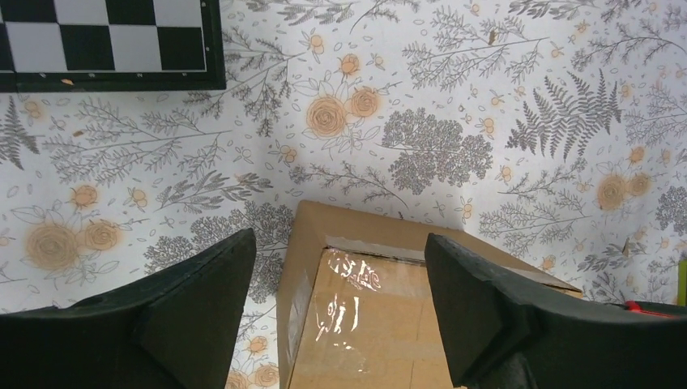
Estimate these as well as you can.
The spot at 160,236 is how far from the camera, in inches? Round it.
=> Around 13 in.
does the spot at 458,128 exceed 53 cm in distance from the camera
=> Nope.
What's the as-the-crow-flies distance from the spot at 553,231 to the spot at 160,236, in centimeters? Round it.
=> Around 44 cm.
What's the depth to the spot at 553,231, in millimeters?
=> Around 422 mm.
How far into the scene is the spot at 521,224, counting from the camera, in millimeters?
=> Around 411 mm.
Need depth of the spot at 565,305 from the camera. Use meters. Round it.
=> Around 0.07 m.
